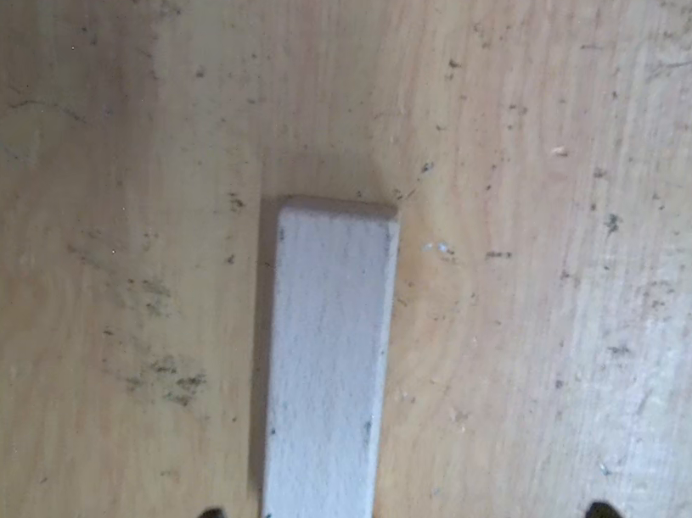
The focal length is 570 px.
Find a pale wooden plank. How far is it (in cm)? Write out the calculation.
Pixel: (335, 241)
Edges: (268, 374), (382, 385)
Size in the image = sqrt((382 - 268)^2 + (385 - 374)^2) = 115 px
Real size ≈ 2.9 cm
Depth = focal length * real size / size in the image = 570 * 2.9 / 115 = 14.4 cm
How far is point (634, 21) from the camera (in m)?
0.14
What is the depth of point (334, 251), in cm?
13.6
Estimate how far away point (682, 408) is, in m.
0.15
